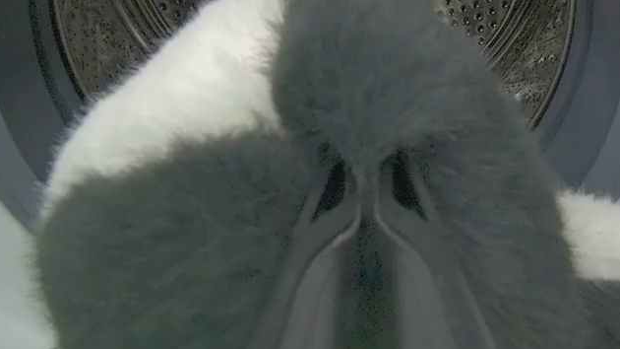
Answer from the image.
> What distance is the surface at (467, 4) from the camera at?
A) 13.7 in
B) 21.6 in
B)
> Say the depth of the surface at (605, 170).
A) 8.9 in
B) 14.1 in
A)
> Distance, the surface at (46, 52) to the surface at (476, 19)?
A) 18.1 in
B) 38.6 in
A)
